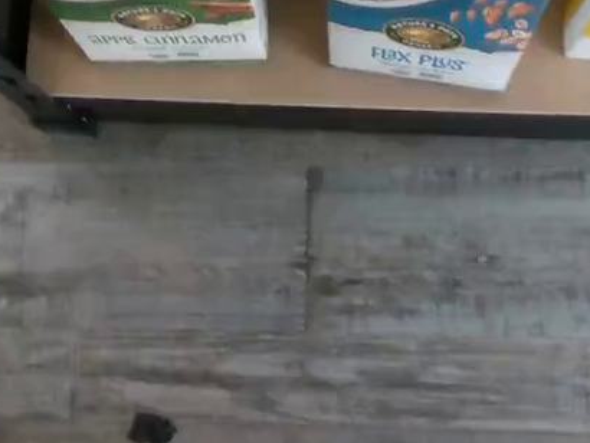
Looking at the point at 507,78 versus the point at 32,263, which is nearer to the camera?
the point at 507,78

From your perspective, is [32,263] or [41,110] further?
[32,263]

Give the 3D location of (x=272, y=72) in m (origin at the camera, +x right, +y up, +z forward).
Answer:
(-0.016, 0.107, 0.622)

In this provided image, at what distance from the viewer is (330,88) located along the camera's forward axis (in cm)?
61.8

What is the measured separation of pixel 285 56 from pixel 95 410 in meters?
0.306

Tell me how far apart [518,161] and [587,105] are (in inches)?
3.35

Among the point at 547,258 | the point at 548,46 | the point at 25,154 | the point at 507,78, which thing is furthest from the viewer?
the point at 25,154

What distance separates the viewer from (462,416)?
0.652 metres

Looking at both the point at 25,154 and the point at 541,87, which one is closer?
the point at 541,87

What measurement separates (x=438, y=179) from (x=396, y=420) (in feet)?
0.623

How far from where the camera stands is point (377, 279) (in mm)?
672

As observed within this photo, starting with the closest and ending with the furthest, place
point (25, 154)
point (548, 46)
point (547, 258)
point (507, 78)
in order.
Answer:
point (507, 78) < point (548, 46) < point (547, 258) < point (25, 154)

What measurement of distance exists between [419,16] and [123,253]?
0.312 metres

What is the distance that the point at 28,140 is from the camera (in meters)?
0.711

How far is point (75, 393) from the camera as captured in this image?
679 mm

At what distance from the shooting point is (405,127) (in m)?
0.668

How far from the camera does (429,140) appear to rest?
0.685 metres

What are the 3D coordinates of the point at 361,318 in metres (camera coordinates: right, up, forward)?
(0.052, -0.075, 0.668)

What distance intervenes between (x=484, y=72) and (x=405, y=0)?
10.1cm

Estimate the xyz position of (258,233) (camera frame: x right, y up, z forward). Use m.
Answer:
(-0.029, -0.010, 0.685)

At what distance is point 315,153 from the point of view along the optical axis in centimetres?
69.1

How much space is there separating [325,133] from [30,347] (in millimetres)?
284

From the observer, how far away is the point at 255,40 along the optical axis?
0.584m
